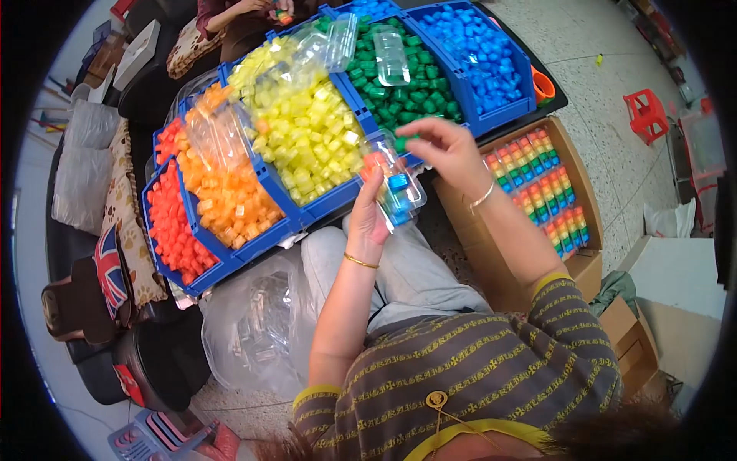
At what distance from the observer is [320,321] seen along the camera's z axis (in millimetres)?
361

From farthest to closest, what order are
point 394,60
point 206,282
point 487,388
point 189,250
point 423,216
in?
point 423,216, point 206,282, point 189,250, point 394,60, point 487,388

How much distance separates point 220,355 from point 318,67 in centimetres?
94.6

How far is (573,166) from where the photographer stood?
0.47 metres

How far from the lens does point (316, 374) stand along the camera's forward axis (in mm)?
301

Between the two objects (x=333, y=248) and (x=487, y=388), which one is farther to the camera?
(x=333, y=248)

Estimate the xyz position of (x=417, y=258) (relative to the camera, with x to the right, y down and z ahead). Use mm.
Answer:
(89, 56, 483)

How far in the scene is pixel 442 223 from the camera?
0.91 meters

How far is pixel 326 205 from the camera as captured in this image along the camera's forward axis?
44.6cm

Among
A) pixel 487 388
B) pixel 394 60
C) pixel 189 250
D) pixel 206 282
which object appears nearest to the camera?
pixel 487 388

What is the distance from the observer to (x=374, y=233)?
0.36 meters

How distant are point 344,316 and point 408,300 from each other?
0.19m

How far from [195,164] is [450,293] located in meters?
0.61

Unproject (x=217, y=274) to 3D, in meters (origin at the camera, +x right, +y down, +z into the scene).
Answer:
(-0.374, 0.103, 0.467)

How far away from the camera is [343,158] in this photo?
0.42m

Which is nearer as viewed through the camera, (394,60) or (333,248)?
(394,60)

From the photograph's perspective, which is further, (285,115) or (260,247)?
(260,247)

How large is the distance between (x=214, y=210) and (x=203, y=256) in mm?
139

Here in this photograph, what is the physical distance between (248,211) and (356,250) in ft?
0.76

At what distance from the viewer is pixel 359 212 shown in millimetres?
347

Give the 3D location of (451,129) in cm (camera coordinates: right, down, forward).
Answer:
(9.6, -12.6, 26.2)

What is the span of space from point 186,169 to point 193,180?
3.3 centimetres

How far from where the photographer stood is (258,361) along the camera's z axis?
76.5cm
